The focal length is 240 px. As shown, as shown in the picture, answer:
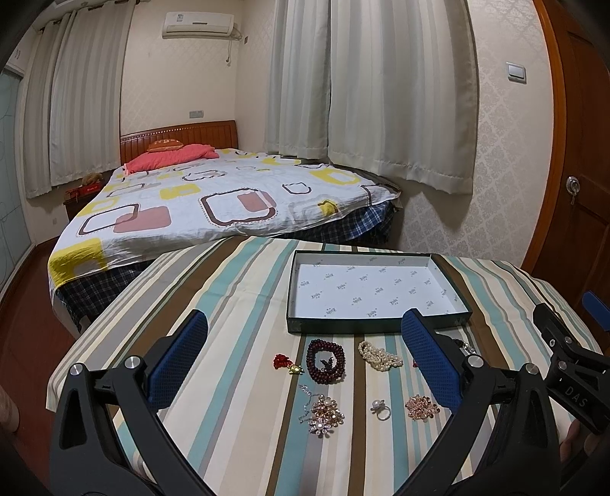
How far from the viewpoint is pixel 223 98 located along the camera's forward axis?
7.436 feet

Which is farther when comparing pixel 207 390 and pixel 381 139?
pixel 381 139

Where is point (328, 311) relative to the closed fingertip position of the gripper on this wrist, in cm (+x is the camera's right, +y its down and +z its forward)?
(3.9, 7.8, 26.0)

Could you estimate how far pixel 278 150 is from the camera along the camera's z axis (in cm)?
163.8

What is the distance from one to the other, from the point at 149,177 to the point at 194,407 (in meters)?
1.52

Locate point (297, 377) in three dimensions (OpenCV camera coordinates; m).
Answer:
(-0.010, 0.173, 0.276)

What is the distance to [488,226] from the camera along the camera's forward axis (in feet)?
2.57

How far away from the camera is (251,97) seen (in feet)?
6.88

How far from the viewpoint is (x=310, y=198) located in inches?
36.31

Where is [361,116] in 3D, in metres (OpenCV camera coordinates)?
(0.284, -0.656, 1.039)

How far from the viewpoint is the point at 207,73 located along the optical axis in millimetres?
1985

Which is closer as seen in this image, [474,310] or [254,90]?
[474,310]

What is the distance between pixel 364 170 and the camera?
115.1 cm

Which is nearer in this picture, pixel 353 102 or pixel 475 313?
pixel 475 313

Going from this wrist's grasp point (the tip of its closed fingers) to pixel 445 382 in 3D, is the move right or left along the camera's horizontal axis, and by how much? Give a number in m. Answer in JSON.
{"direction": "right", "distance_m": 0.052}

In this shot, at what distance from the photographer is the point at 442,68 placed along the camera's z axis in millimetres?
615

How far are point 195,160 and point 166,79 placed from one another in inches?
44.86

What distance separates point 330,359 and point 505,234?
941mm

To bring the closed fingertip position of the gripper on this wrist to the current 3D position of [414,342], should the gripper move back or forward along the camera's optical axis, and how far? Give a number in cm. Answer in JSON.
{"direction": "back", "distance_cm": 3.5}

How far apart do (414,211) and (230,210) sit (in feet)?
2.84

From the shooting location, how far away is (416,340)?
0.09 metres

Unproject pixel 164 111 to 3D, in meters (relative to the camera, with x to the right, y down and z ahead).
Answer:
(-1.525, -1.458, 1.890)

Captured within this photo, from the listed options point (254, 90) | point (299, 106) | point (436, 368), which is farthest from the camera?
point (254, 90)

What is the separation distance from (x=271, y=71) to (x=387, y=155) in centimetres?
122.7

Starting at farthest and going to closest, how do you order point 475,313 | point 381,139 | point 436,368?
point 381,139 > point 475,313 > point 436,368

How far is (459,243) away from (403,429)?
0.97 meters

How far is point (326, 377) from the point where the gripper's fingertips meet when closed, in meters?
0.19
